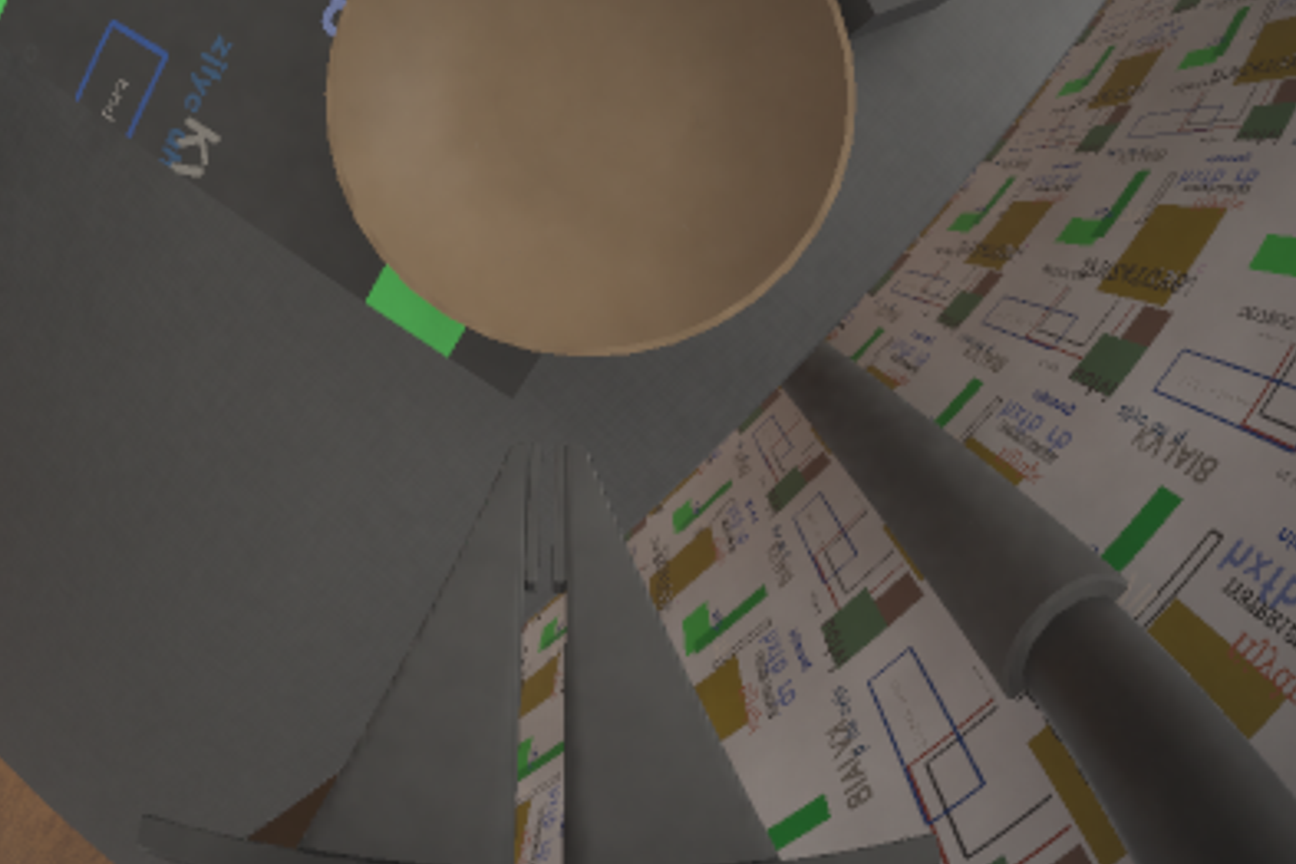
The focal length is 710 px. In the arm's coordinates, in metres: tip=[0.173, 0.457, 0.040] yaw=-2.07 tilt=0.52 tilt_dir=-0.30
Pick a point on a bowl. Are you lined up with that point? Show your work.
Bowl: pixel (591, 100)
Where the gripper would land: (584, 349)
Error right in the image ≈ -0.003 m
Error up in the image ≈ 0.093 m
Image right, in the arm's axes = (cos(yaw), sin(yaw)) = (cos(-2.07), sin(-2.07)) = (-0.479, -0.878)
Image up, in the arm's axes = (-sin(yaw), cos(yaw)) = (0.878, -0.479)
Move = error right × image right + error up × image up = -0.003 × (-0.479, -0.878) + 0.093 × (0.878, -0.479) = (0.083, -0.042) m
Target = tip + move = (0.173, 0.457) + (0.083, -0.042) = (0.256, 0.415) m
Length of the move = √(0.083² + (-0.042)²) = 0.093 m
Lined up (within 0.02 m)? 0.093 ≥ 0.02, so no
